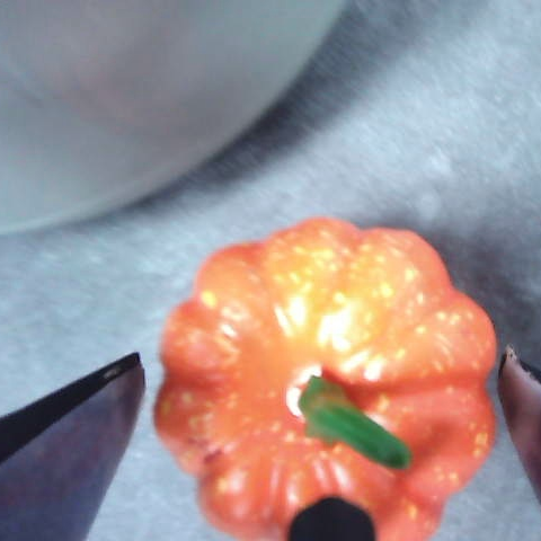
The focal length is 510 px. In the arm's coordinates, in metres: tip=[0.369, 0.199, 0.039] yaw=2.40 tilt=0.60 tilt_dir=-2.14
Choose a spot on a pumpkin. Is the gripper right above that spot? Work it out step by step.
Pumpkin: at (326, 338)
Where the gripper would land: (322, 366)
Gap right in the picture ≈ 0.004 m
Gap up in the picture ≈ 0.005 m
Picture right, in the arm's axes = (cos(yaw), sin(yaw)) = (cos(2.40), sin(2.40)) = (-0.737, 0.675)
Picture up, in the arm's axes = (-sin(yaw), cos(yaw)) = (-0.675, -0.737)
Move = gap right × picture right + gap up × picture up = 0.004 × (-0.737, 0.675) + 0.005 × (-0.675, -0.737) = (-0.006, -0.001) m
New position = tip + move = (0.369, 0.199) + (-0.006, -0.001) = (0.363, 0.198) m
Length of the move = √((-0.006)² + (-0.001)²) = 0.006 m
Lined up (within 0.02 m)? 0.006 < 0.02, so yes
